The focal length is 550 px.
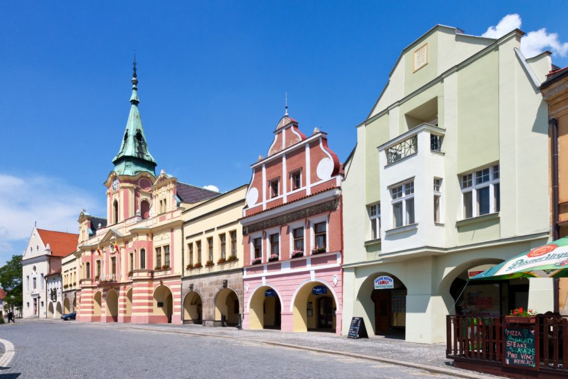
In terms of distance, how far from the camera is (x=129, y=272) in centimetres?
4616

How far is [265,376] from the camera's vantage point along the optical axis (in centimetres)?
1141

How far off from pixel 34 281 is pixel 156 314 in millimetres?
41889

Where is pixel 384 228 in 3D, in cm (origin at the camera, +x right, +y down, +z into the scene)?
(369, 145, 2017)

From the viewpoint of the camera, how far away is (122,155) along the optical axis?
5228 centimetres

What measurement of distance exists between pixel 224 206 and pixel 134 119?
2505cm

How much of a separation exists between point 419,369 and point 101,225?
5108 cm

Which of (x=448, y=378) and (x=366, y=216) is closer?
(x=448, y=378)

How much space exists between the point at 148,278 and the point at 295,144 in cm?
2088

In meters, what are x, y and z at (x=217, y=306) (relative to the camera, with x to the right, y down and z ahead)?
(-4.21, 7.40, 34.59)

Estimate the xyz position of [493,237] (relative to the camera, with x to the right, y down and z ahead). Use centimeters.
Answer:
(637, 145, 1661)

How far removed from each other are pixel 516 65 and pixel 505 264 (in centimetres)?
758

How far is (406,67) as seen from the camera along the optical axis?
21.2m

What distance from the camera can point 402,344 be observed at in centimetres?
1838

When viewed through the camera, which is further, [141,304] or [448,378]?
[141,304]

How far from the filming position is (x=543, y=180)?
15.0 m

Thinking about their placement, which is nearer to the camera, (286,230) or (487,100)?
(487,100)

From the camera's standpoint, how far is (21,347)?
2080cm

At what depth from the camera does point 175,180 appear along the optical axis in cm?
4106

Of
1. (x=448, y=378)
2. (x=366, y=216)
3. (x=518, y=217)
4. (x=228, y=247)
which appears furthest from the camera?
(x=228, y=247)

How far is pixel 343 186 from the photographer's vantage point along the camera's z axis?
960 inches

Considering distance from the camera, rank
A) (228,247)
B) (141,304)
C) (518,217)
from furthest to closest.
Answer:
(141,304) > (228,247) > (518,217)

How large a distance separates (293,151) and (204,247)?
11.6m
